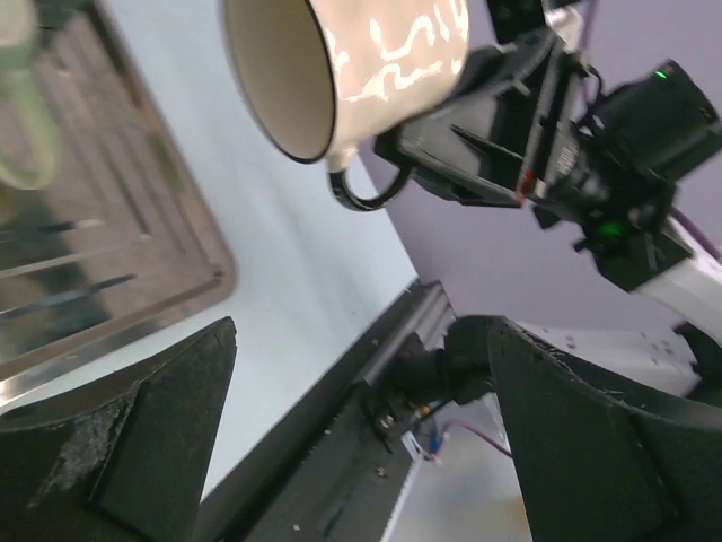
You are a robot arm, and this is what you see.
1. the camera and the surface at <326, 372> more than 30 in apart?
no
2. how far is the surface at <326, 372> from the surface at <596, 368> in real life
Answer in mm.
~372 mm
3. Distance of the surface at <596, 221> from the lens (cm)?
~33.2 cm
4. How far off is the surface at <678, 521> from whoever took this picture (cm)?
~6.2 cm
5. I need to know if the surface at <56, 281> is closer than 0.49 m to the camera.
yes
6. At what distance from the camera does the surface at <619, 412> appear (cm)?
~7.2 cm
